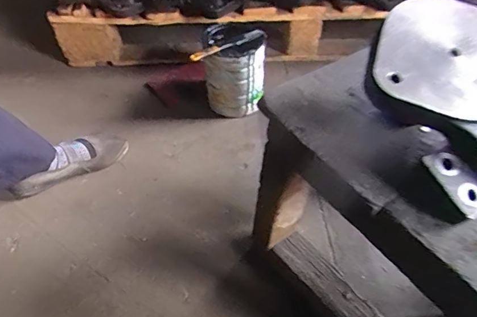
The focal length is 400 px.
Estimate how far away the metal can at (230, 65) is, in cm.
84.9
